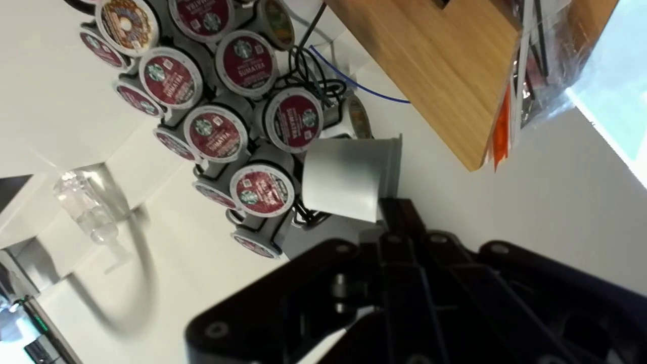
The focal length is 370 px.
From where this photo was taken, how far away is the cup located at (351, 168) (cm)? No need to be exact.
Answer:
17 cm
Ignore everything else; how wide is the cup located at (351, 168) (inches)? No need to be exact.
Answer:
2 in
